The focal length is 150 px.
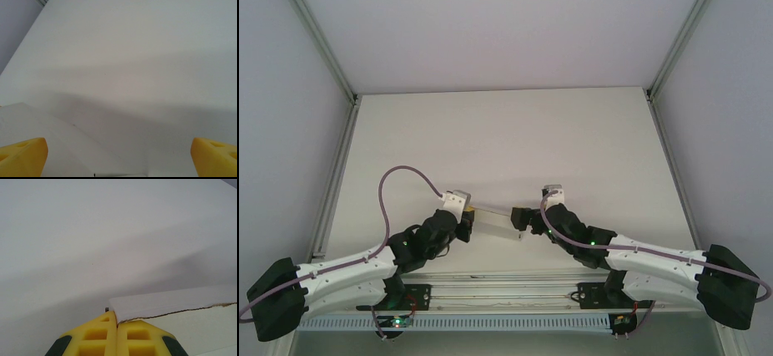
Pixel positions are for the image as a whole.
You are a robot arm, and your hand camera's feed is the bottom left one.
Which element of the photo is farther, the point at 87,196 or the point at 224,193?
the point at 224,193

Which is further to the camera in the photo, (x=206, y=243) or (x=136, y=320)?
(x=206, y=243)

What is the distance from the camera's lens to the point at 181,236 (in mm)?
318

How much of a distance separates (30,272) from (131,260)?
160 millimetres

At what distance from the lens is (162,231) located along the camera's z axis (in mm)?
318

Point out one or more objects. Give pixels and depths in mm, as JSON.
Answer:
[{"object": "table", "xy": [92, 234], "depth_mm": 277}]

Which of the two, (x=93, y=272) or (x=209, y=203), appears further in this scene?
(x=209, y=203)

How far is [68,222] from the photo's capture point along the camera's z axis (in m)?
0.28

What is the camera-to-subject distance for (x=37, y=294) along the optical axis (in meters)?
0.20

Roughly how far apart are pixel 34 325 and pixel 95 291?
0.09 m

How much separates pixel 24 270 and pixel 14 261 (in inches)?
0.95

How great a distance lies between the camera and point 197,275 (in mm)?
263

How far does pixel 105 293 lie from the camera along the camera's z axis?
0.702 ft

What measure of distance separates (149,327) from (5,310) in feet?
0.62

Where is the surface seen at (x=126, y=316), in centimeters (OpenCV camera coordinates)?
(0.5, 2.7, 8.1)

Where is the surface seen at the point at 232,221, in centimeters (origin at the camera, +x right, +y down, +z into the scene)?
(31.5, -12.5, 39.1)

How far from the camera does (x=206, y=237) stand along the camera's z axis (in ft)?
1.09

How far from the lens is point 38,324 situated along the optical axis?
6.98 inches
